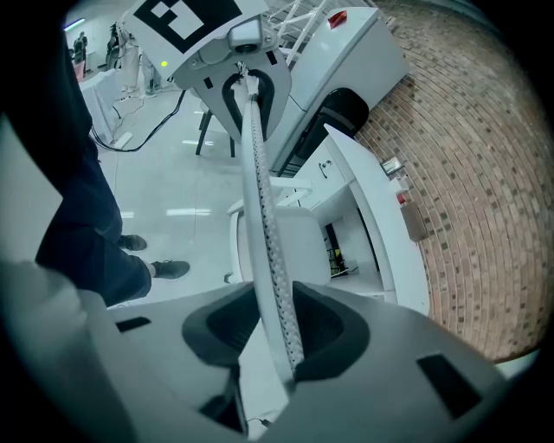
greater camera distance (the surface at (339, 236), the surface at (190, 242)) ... the surface at (339, 236)
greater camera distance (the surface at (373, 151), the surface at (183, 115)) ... the surface at (183, 115)
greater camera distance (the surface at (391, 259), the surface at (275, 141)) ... the surface at (275, 141)
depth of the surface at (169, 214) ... 74.0 centimetres
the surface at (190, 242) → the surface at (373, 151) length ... 150.0 centimetres
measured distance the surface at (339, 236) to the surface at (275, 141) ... 102.6 centimetres
